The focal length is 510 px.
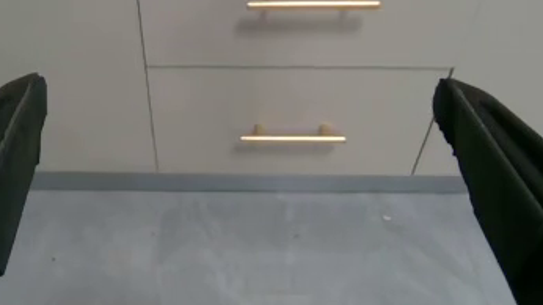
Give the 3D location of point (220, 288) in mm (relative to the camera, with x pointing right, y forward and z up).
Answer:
(-77, 774, -198)

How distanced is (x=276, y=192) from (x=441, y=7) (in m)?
0.41

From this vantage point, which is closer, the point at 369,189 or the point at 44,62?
the point at 44,62

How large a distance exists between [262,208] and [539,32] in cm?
47.4

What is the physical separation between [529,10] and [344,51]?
23.1cm

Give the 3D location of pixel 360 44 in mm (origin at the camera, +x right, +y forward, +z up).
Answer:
(116, 693, 144)

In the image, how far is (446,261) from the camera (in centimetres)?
84.1

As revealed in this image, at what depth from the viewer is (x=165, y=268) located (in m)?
0.79

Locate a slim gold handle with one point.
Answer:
(313, 2)

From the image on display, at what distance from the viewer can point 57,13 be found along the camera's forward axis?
613mm

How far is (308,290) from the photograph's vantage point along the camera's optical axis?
0.79 meters

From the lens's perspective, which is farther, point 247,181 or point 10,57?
point 247,181

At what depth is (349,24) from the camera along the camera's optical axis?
667 mm

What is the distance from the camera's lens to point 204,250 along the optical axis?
0.81 metres

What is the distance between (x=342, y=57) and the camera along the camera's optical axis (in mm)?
708

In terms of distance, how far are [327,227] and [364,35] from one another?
1.084 feet

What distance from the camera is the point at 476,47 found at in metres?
0.71
